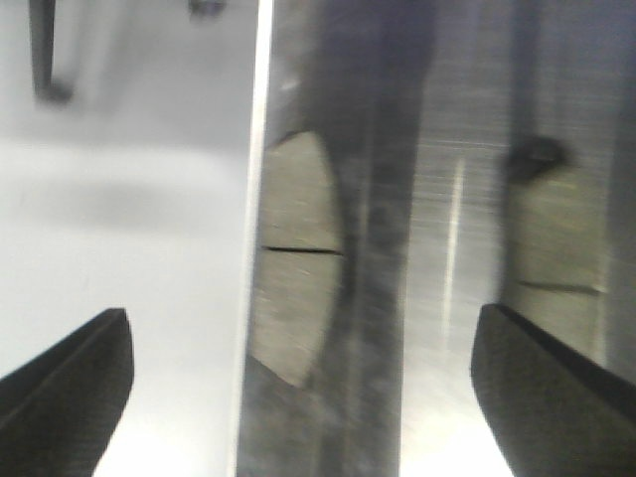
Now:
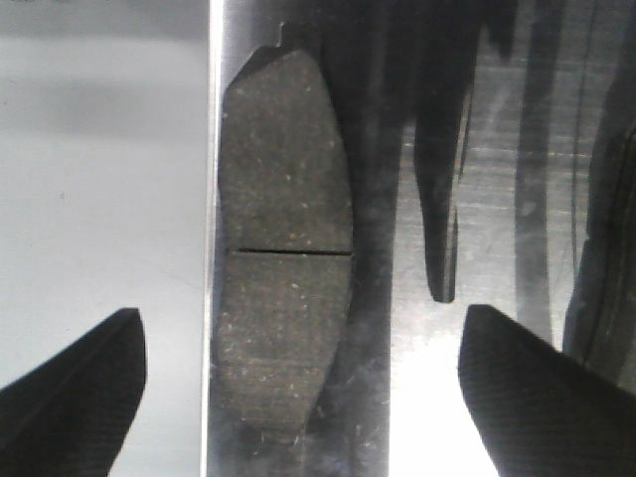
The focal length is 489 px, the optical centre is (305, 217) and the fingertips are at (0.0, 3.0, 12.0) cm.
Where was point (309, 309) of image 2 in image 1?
[313, 288]
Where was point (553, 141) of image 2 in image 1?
[464, 188]
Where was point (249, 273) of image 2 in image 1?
[276, 264]
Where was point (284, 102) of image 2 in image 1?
[299, 159]
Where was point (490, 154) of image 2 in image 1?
[424, 196]
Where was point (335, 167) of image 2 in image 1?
[330, 197]
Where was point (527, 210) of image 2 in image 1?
[450, 231]
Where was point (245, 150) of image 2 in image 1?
[275, 185]
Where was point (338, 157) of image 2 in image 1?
[333, 191]
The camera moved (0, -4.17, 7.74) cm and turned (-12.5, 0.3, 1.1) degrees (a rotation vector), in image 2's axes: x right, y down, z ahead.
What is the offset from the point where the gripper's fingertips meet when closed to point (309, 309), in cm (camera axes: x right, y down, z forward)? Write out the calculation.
Match in image 1: (313, 288)
Lens distortion: small
Corrected for the turn = (313, 288) rotated by (12.5, -0.3, -1.1) degrees = (311, 181)
Shift in y = 181 - 309 = -128 px
Pixels from centre = 181 - 217 = -36 px
Depth = (focal length × move down - pixels from centre × move ahead) / shift = (489 × (-4.17) - (-36) × 7.74) / (-128) = (-2039.13 - (-278.64)) / (-128) = -1760.49 / (-128) = 13.8 cm
Right of the camera = (x - centre x) × depth / focal length = (309 - 305) × 13.8 / 489 = 0.1 cm
Down from the camera = (y - centre y) × depth / focal length = (309 - 217) × 13.8 / 489 = 2.6 cm
Offset = (right, down, depth) - fingertips = (0.1, 2.6, 13.8) - (0.0, 3.0, 12.0) = (0.1, -0.4, 1.8) cm
If I closed now, would that point be between the fingertips? no
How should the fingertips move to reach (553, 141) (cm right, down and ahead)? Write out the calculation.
Match in image 1: (464, 188)
Lens distortion: small
Corrected for the turn = (464, 188) rotated by (12.5, -0.3, -1.1) degrees = (466, 75)
Shift in x = 466 - 553 = -87 px
Pixels from centre = 466 - 305 = 161 px
Depth = (focal length × move right - pixels from centre × move ahead) / shift = (489 × 0 - 161 × 7.74) / (-87) = (0 - 1246.14) / (-87) = -1246.14 / (-87) = 14.3 cm
Right of the camera = (x - centre x) × depth / focal length = (553 - 305) × 14.3 / 489 = 7.3 cm
Down from the camera = (y - centre y) × depth / focal length = (141 - 217) × 14.3 / 489 = -2.2 cm
Offset = (right, down, depth) - fingertips = (7.3, -2.2, 14.3) - (0.0, 3.0, 12.0) = (7.3, -5.2, 2.3) cm
If I closed now, would that point be between the fingertips? no
